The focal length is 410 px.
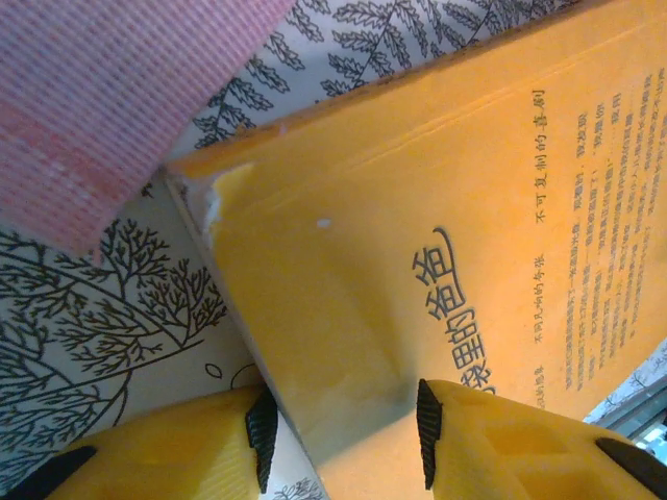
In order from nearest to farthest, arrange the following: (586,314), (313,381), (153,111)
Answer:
1. (153,111)
2. (313,381)
3. (586,314)

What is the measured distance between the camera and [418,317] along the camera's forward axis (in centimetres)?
9.0

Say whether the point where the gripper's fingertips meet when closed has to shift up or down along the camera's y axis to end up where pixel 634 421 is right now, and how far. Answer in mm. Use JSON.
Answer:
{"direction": "down", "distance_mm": 85}

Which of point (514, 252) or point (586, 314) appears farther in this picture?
point (586, 314)

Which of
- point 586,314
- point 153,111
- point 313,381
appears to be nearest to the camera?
point 153,111

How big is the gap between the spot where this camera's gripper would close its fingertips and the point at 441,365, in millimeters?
25

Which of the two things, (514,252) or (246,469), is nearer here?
(246,469)

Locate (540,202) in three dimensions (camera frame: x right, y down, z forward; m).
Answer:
(0.050, -0.012, 0.100)

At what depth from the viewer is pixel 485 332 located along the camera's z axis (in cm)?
10.5

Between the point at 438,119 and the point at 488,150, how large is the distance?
0.052ft

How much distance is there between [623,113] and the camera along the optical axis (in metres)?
0.10

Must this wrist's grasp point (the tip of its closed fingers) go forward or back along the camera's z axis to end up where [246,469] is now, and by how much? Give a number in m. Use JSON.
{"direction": "back", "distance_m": 0.022}

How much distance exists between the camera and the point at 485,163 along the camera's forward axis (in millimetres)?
85

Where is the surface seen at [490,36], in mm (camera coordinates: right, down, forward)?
(34, -48, 90)

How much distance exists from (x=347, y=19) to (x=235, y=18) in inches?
0.81

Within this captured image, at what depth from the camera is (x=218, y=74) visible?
63 mm

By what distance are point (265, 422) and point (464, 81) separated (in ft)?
0.26

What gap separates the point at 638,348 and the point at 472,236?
0.13m

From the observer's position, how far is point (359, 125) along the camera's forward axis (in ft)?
0.22

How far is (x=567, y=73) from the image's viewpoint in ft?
0.29

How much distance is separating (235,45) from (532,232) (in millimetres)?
81

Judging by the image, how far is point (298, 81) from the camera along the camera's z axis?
2.77 inches

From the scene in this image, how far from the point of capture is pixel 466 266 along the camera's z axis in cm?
9.3

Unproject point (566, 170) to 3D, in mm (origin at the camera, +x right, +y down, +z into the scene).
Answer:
(57, -20, 101)

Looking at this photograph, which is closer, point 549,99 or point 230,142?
point 230,142

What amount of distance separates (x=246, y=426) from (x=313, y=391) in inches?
0.57

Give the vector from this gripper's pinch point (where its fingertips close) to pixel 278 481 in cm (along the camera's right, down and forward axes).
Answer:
(-1.7, 2.5, 1.0)
